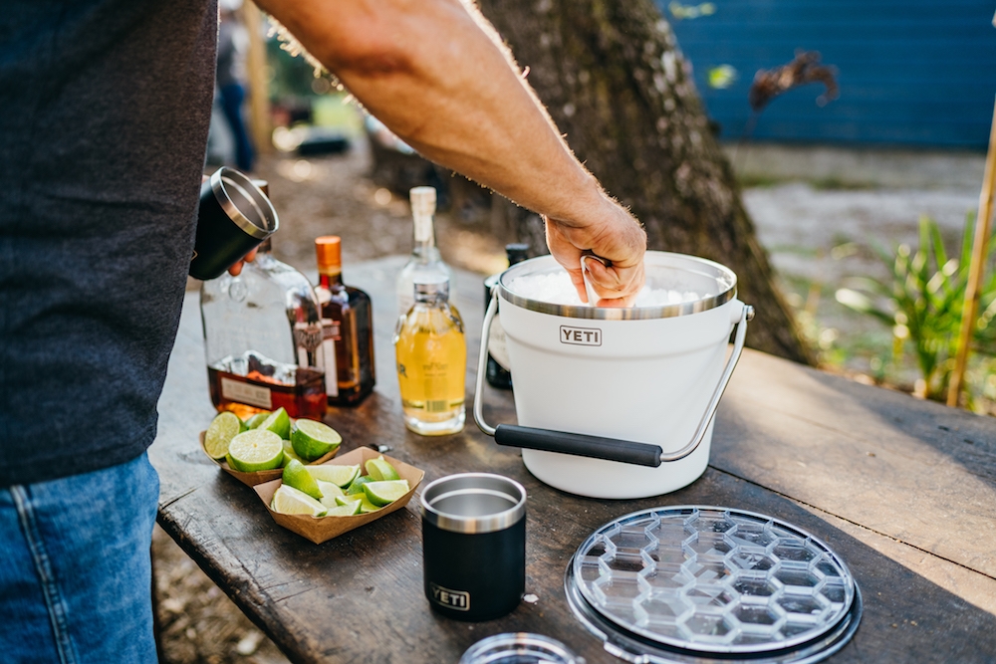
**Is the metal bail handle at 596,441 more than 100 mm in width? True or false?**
true

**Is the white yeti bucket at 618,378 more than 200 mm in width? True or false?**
true

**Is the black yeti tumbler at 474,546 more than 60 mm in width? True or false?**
true

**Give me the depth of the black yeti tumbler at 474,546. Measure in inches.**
around 37.5 in

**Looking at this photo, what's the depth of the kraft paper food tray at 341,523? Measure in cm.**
around 108.4 cm

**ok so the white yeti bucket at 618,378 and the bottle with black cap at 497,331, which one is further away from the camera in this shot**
the bottle with black cap

